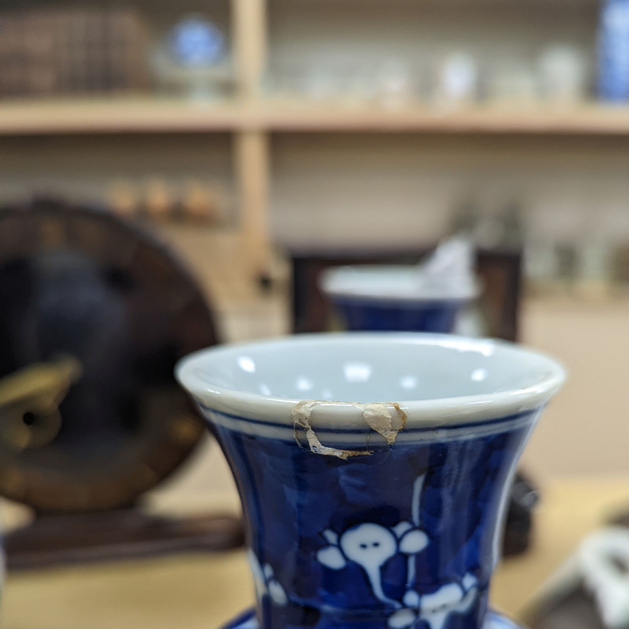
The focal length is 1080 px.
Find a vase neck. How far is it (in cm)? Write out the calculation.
Pixel: (373, 543)
Edges: (255, 576), (503, 509)
Size in the image = √((503 - 255)² + (576 - 509)²) = 257 px
Real size ≈ 5.4 cm
Distance = focal length × real size / size in the image = 1080 × 5.4 / 257 = 22.7 cm
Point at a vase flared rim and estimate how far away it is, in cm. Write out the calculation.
Pixel: (370, 378)
Edges: (176, 375), (564, 378)
Size in the image = √((564 - 176)² + (378 - 375)²) = 388 px
Real size ≈ 9.2 cm
Distance = focal length × real size / size in the image = 1080 × 9.2 / 388 = 25.6 cm
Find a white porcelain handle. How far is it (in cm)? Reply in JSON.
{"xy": [614, 573], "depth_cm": 38.1}
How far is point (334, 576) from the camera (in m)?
0.228
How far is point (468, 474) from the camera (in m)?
0.223
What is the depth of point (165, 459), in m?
0.451
